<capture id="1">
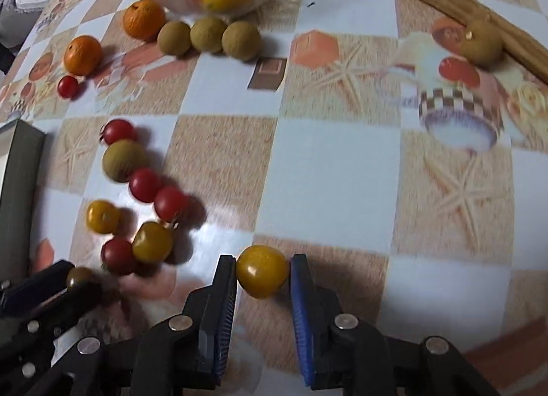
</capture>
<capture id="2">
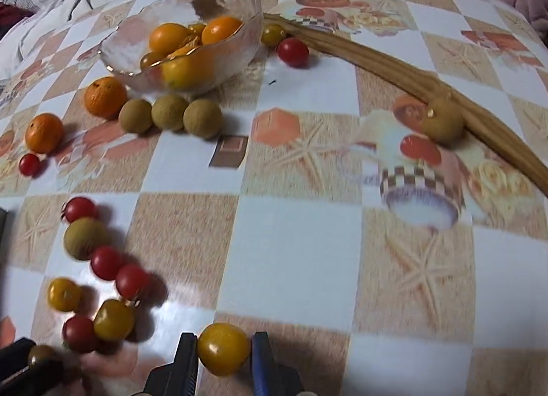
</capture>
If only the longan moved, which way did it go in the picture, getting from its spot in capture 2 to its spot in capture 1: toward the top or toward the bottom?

Toward the top.

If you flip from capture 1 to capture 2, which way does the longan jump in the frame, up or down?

Down.

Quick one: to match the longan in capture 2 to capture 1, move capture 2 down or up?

Up.

